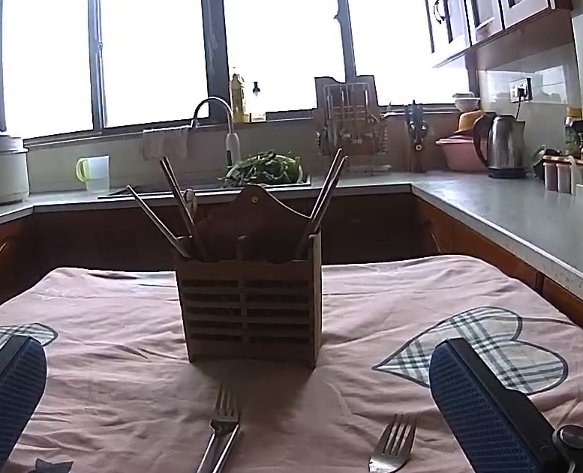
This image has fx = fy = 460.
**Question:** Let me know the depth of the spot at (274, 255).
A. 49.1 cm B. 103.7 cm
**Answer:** A

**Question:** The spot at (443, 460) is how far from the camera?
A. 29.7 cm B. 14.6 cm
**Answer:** A

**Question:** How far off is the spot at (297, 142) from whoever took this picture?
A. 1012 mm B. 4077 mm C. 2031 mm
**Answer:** C

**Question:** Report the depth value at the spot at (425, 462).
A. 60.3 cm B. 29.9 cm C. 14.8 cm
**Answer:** B

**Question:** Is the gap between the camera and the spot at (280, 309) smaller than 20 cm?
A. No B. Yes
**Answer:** A

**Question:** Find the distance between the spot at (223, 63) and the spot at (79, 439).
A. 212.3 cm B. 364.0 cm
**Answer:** A

